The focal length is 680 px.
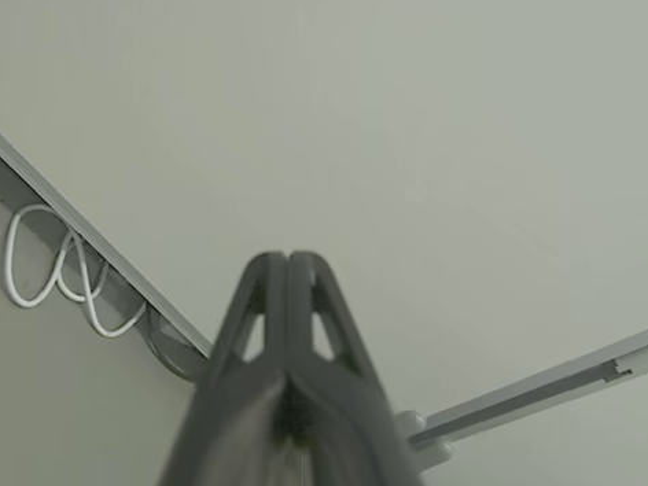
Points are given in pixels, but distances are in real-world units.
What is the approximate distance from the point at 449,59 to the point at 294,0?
156 millimetres

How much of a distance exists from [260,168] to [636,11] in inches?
15.17

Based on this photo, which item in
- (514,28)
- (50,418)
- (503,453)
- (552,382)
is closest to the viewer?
(514,28)

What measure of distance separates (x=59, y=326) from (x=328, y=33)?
441mm

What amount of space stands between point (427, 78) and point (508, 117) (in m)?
0.092

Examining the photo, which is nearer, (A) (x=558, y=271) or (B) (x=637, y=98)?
(B) (x=637, y=98)

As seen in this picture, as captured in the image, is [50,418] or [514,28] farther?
[50,418]

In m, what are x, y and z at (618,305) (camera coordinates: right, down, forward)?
(0.345, 0.073, 0.801)

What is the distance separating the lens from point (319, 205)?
2.396ft

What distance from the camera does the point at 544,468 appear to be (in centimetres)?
98.9

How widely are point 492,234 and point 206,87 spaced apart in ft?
1.134

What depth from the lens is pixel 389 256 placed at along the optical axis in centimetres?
76.8

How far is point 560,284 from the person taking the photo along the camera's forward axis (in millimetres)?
786

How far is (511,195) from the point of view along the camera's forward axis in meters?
0.719

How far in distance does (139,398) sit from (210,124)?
1.172 feet

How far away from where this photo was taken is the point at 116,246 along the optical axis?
0.768 metres

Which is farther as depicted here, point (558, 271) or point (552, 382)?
point (552, 382)

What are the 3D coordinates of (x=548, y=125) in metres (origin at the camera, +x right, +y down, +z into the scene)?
(0.222, -0.117, 0.671)

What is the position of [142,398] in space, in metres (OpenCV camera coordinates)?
(-0.223, 0.190, 0.820)

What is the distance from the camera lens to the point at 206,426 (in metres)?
0.074

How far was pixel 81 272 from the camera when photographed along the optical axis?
0.817 m

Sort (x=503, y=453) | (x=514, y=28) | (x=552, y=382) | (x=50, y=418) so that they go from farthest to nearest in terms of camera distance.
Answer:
(x=503, y=453) > (x=552, y=382) > (x=50, y=418) > (x=514, y=28)

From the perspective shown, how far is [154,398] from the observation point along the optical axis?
83.8cm
